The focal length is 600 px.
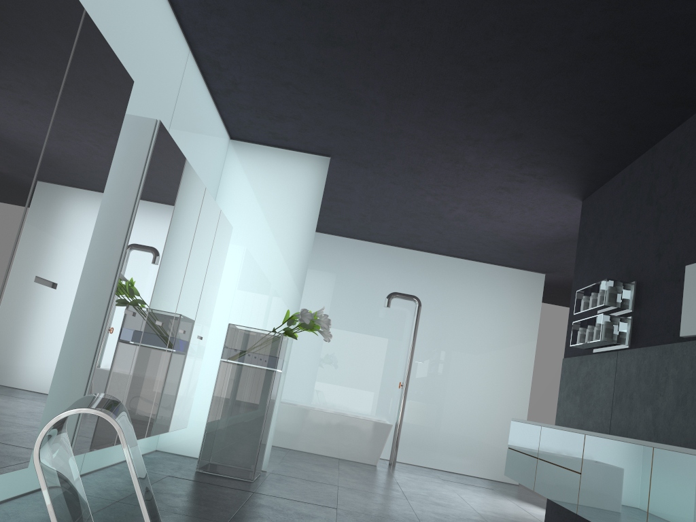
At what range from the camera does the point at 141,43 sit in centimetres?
445

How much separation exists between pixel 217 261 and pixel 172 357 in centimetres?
134

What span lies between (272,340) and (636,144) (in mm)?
4015

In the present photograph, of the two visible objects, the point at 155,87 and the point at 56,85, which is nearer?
the point at 56,85

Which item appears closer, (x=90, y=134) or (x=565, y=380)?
(x=90, y=134)

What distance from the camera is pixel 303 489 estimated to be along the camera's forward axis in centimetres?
611

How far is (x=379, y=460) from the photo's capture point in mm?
10168

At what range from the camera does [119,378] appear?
4173 millimetres

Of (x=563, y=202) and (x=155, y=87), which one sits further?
(x=563, y=202)

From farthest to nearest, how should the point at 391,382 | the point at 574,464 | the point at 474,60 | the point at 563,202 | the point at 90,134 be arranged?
the point at 391,382
the point at 563,202
the point at 474,60
the point at 574,464
the point at 90,134

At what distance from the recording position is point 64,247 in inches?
121

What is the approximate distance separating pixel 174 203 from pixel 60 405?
1696 mm

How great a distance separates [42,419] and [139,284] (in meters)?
1.06

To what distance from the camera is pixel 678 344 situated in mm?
4548

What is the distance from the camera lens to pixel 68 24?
2.74 metres

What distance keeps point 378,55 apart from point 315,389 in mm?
6886

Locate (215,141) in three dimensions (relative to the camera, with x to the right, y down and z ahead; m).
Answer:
(-1.50, -1.51, 6.84)

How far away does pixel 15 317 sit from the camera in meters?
2.76

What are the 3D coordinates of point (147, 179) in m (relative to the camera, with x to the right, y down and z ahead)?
(-1.33, -0.63, 4.00)

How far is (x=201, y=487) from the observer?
5.25 m

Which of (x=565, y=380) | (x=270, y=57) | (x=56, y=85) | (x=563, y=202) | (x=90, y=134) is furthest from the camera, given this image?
(x=563, y=202)

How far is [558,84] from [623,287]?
1.93m

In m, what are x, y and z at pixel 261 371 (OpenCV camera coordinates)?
(-0.88, 0.99, 6.14)
